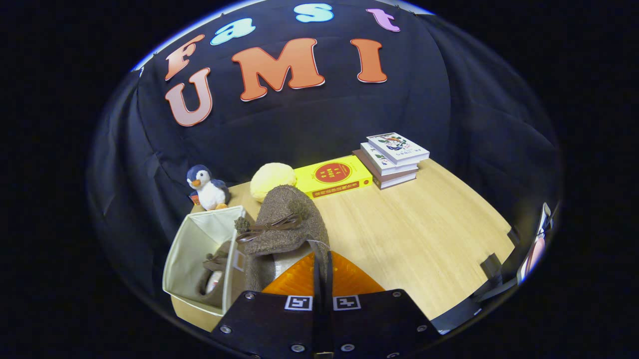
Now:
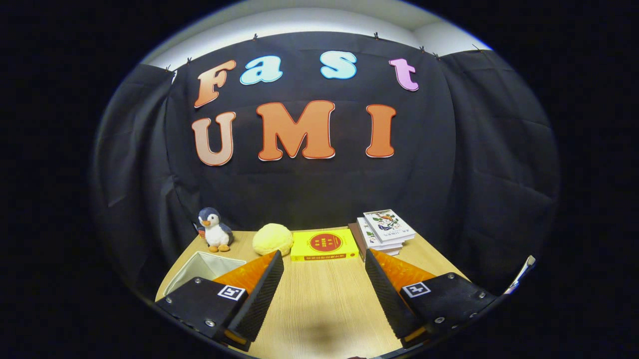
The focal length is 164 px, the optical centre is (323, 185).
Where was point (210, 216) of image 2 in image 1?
[199, 173]
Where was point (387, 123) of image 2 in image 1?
[375, 53]
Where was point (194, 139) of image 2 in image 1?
[170, 108]
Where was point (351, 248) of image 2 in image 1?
[363, 174]
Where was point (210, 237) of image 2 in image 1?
[204, 199]
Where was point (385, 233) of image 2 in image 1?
[397, 152]
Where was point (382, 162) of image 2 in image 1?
[377, 87]
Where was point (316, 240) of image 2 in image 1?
[322, 171]
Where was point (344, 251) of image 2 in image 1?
[356, 178]
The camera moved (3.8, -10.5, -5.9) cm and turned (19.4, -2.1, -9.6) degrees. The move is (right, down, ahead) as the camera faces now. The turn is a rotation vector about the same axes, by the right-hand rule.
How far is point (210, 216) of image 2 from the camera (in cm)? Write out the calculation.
In image 1: (199, 173)
Lens distortion: too large to triangulate
Depth: about 53.5 cm
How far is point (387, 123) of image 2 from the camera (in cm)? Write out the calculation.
In image 1: (375, 53)
Lens distortion: too large to triangulate
Depth: about 70.2 cm
